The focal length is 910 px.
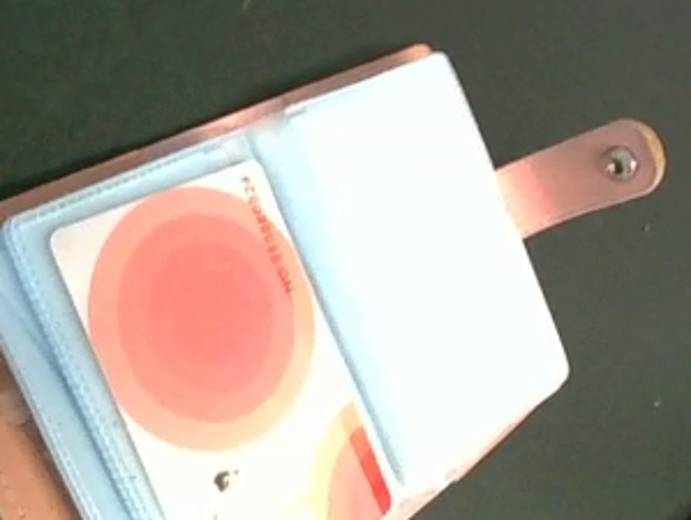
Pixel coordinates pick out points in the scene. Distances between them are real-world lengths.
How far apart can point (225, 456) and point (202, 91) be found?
81mm

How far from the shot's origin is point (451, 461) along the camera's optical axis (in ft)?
0.732

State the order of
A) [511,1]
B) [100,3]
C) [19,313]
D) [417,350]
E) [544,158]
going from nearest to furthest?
[19,313] → [100,3] → [417,350] → [544,158] → [511,1]

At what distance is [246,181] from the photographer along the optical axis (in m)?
0.195

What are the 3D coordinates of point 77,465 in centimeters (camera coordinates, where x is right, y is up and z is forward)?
(-4.8, -3.7, 16.0)

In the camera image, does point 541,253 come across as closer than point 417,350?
No

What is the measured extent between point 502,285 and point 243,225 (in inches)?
3.11

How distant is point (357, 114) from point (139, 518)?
0.352 ft

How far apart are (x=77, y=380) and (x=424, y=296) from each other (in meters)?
0.092

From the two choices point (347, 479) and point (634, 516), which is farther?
point (634, 516)

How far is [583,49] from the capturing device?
1.009 ft

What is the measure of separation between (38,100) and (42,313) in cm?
4.5

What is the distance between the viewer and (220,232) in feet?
0.616

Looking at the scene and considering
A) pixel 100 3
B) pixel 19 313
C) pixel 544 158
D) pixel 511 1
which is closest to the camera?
pixel 19 313

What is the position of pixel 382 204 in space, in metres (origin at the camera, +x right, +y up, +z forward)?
(0.009, 0.013, 0.221)

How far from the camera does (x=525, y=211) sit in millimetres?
267

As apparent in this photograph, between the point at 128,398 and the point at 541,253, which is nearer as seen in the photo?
the point at 128,398

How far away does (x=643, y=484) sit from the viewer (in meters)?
0.289

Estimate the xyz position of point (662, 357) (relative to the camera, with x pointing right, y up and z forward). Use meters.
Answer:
(0.108, -0.033, 0.307)

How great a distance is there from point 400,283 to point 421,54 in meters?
0.070

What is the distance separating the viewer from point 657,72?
1.109 ft

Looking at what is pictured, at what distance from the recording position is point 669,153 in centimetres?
33.3

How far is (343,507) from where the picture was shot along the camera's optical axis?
0.196 m
